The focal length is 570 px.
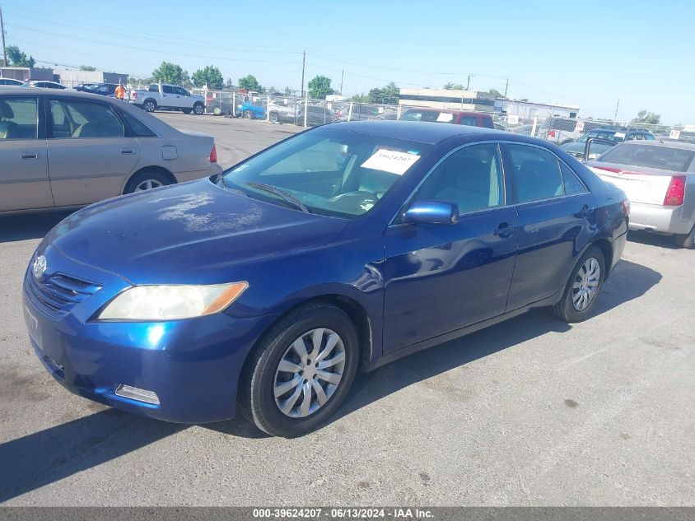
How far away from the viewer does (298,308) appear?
2.91 m

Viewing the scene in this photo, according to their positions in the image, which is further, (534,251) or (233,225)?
(534,251)

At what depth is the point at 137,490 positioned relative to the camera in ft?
8.48

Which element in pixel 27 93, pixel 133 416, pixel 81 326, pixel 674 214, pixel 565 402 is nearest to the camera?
pixel 81 326

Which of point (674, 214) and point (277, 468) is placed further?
point (674, 214)

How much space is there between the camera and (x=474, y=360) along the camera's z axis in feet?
13.8

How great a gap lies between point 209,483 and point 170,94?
36.0 m

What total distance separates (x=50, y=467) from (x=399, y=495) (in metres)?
1.65

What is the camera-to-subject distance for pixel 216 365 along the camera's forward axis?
2.67 m

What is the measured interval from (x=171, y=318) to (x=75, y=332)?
49 centimetres

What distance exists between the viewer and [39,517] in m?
2.38

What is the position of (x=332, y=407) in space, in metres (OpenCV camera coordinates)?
(-0.09, 0.83, 3.24)

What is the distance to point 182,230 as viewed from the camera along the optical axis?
3097 millimetres

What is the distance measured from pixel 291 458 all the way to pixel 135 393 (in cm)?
84

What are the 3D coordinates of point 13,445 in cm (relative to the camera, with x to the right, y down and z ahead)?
(-165, 92, 282)

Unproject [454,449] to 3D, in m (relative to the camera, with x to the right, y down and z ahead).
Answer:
(0.59, 1.03, 3.11)

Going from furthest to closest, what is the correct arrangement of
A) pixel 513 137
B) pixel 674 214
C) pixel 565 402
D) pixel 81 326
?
pixel 674 214
pixel 513 137
pixel 565 402
pixel 81 326

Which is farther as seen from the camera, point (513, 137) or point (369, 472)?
point (513, 137)

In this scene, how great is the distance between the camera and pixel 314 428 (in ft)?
10.4

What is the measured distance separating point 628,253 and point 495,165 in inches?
192

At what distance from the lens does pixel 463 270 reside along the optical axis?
370 centimetres

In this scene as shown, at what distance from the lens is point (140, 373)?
2607 millimetres

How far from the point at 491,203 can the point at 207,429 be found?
7.89ft
